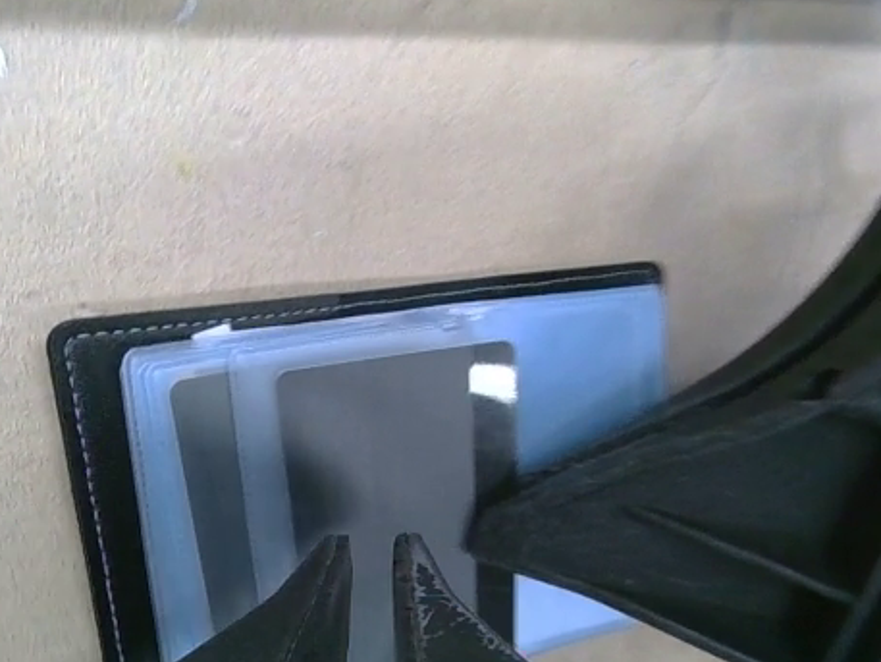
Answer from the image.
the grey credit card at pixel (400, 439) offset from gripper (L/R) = 5 millimeters right
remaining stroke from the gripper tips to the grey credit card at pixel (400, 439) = 33 millimeters
